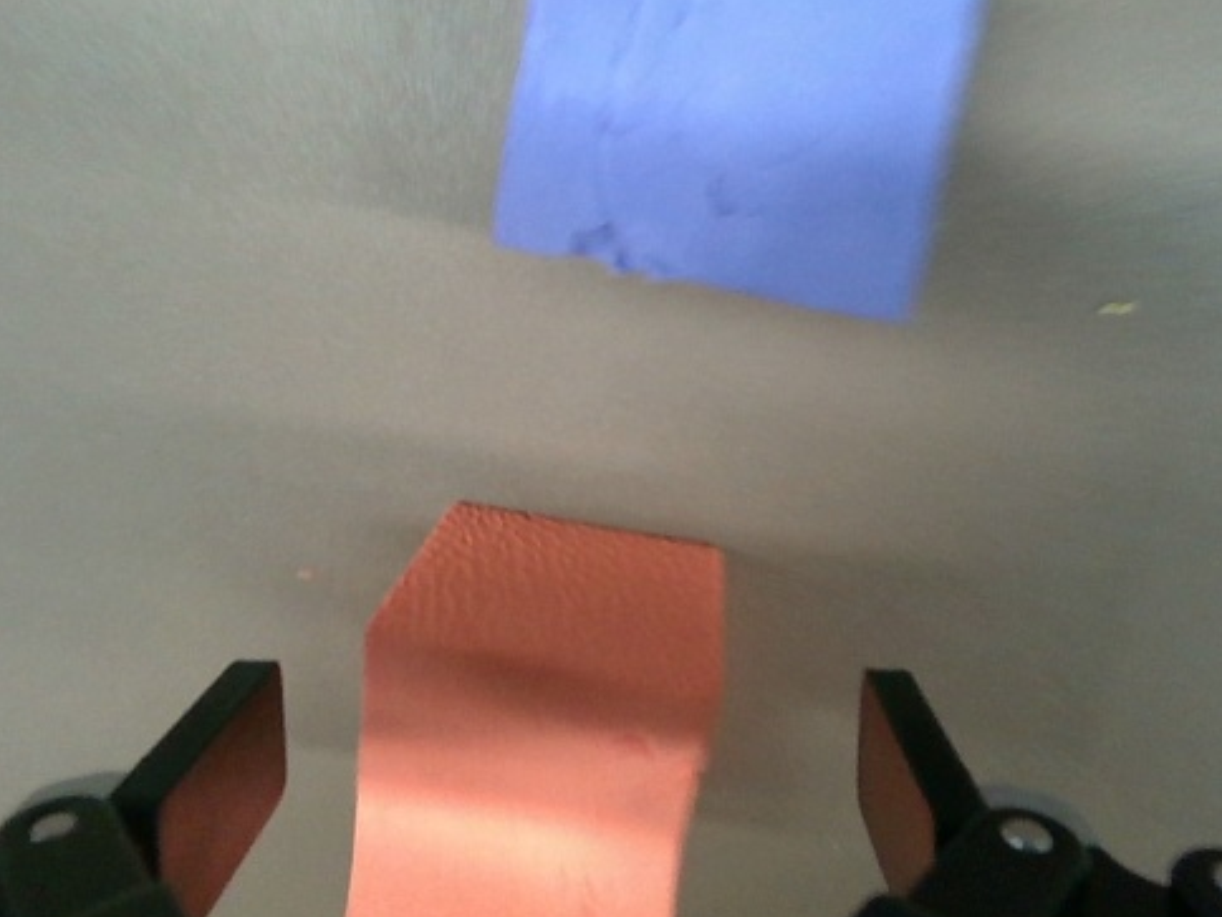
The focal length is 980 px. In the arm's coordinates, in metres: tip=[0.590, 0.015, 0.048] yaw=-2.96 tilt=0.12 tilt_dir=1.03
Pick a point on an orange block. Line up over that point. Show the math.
Orange block: pixel (539, 736)
Where the gripper would land: (572, 724)
Gap right in the picture ≈ -0.005 m
Gap up in the picture ≈ 0.003 m
Picture right, in the arm's axes = (cos(yaw), sin(yaw)) = (cos(-2.96), sin(-2.96)) = (-0.984, -0.181)
Picture up, in the arm's axes = (-sin(yaw), cos(yaw)) = (0.181, -0.984)
Move = gap right × picture right + gap up × picture up = -0.005 × (-0.984, -0.181) + 0.003 × (0.181, -0.984) = (0.005, -0.002) m
Goal = tip + move = (0.590, 0.015) + (0.005, -0.002) = (0.595, 0.013) m
Distance to move = √(0.005² + (-0.002)²) = 0.005 m
Lined up before moving (within 0.02 m)? 0.005 < 0.02, so yes
